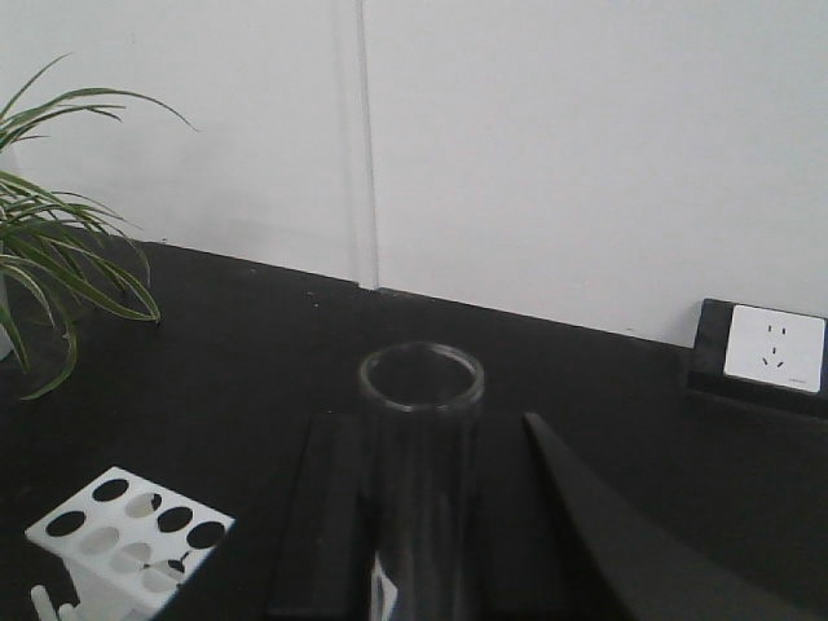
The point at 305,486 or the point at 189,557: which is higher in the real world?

The point at 305,486 is higher.

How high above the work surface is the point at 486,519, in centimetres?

It's 34.6 cm up.

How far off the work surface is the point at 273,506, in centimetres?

It's 34.9 cm up.

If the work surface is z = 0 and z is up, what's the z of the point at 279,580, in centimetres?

Its height is 35.4 cm.

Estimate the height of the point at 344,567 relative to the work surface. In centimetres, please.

It's 35.2 cm up.

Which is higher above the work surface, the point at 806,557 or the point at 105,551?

The point at 105,551 is higher.

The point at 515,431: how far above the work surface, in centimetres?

Its height is 34.3 cm.

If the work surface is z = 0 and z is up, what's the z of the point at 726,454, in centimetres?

Its height is 0.0 cm.

